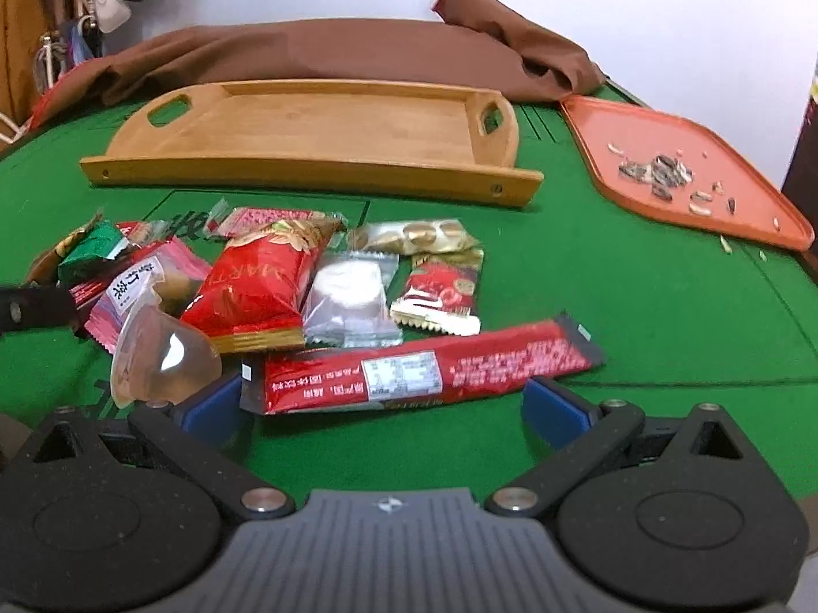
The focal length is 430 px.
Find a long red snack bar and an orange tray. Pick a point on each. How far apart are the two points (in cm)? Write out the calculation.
Long red snack bar: at (490, 364), depth ≈ 17.0 cm
Orange tray: at (642, 132), depth ≈ 47.1 cm
Gap in the image plane ≈ 36.1 cm
Depth gap = 47.1 - 17.0 = 30.1 cm
Total distance = sqrt(gap in the image plane^2 + depth gap^2) = sqrt(36.1^2 + 30.1^2) = 47.0 cm
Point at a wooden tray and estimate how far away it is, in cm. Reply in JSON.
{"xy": [331, 135], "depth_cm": 37.1}
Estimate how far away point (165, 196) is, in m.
0.300
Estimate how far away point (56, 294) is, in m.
0.137
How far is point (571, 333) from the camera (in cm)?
18.6
